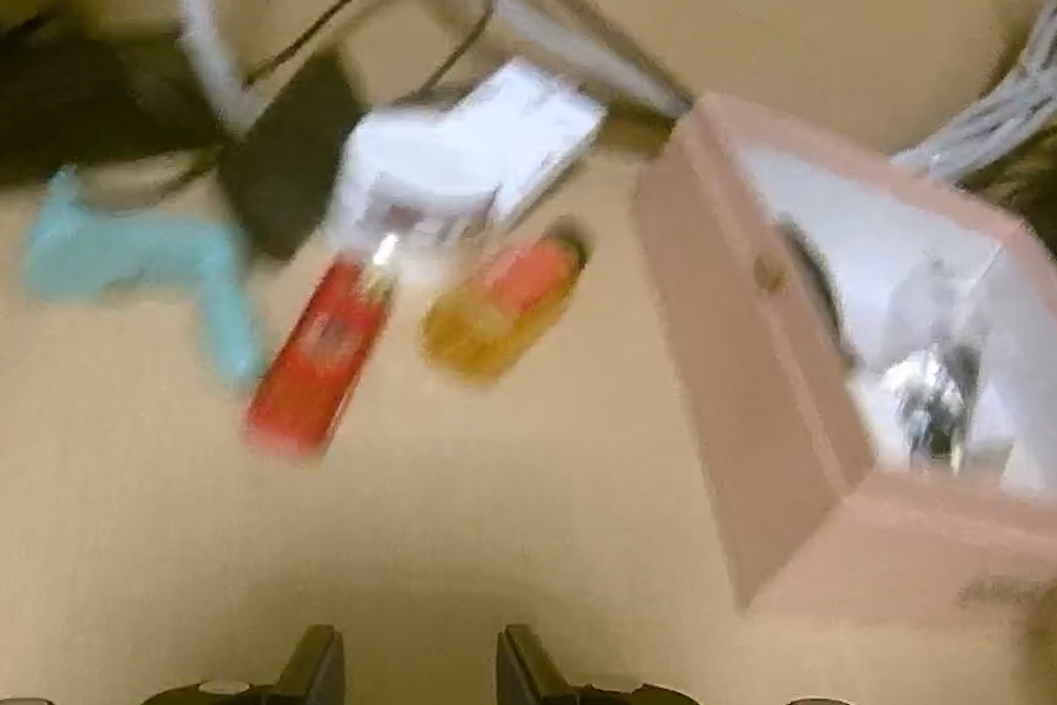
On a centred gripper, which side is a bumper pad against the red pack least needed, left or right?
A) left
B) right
B) right
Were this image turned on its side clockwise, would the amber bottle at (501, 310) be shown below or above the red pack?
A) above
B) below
B) below
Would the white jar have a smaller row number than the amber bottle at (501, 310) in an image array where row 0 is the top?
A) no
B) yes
B) yes
